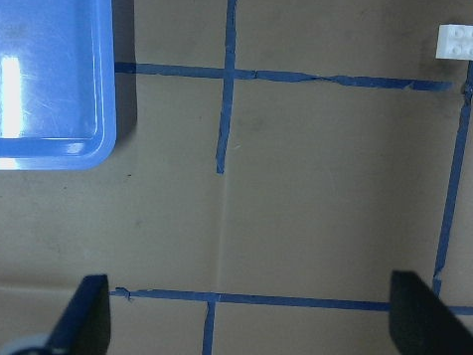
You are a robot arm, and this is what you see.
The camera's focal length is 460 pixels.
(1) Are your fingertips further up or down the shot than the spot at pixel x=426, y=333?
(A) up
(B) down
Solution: A
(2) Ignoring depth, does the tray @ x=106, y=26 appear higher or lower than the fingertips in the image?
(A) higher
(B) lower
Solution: A
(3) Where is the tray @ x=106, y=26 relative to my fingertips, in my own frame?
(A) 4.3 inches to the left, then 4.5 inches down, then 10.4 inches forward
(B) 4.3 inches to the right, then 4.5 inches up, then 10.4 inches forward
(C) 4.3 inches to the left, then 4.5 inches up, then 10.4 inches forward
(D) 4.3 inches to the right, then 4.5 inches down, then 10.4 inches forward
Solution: C
